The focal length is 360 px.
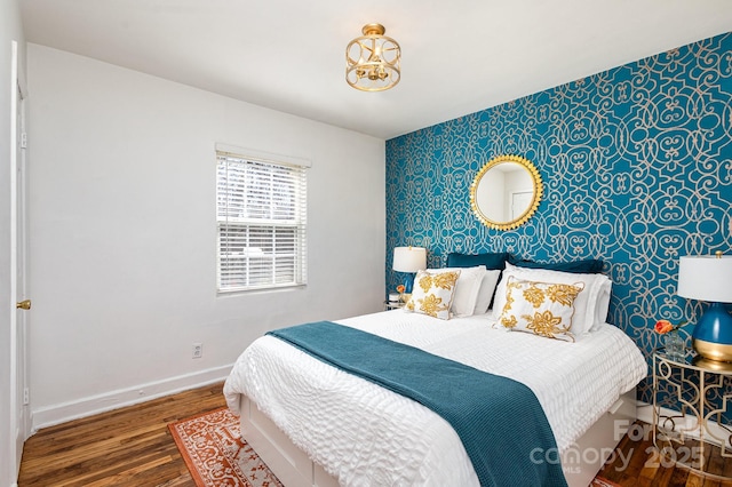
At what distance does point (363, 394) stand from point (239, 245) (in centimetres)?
228

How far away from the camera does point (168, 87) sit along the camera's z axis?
2.90 metres

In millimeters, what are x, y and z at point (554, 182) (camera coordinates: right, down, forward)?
(1553, -505, 2992)

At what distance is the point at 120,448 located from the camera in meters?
2.19

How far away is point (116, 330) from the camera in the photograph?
2693 mm

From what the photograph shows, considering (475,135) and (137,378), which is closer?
(137,378)

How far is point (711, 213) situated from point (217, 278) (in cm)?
363

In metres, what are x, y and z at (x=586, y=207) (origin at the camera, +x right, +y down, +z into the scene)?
(1.71, -0.28, 2.81)

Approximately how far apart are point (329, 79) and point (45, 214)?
7.20 feet

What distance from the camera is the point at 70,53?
8.19 ft

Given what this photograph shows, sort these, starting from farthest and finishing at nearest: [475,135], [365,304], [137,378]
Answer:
[365,304]
[475,135]
[137,378]

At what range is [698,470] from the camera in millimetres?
1998

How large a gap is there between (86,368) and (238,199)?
1704 millimetres

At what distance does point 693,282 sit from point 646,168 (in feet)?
2.93

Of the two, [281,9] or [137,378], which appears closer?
[281,9]

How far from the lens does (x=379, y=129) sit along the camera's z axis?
411 cm

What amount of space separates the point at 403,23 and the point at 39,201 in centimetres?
258

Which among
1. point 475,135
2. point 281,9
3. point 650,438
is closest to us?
point 281,9

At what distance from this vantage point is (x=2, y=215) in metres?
1.42

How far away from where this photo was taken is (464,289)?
299cm

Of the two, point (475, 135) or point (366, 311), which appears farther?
point (366, 311)

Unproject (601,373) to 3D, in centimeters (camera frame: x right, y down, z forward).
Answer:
(128, 71, 197)

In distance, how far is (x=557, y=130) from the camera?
9.71 ft
